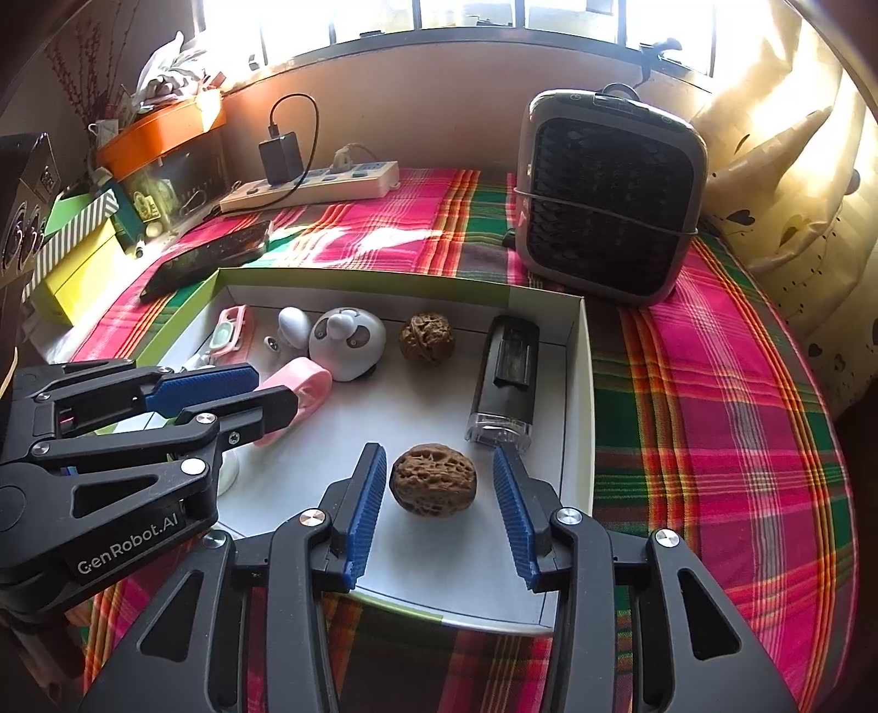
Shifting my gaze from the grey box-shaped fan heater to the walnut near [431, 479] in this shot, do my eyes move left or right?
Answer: left
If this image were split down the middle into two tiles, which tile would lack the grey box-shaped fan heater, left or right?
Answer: left
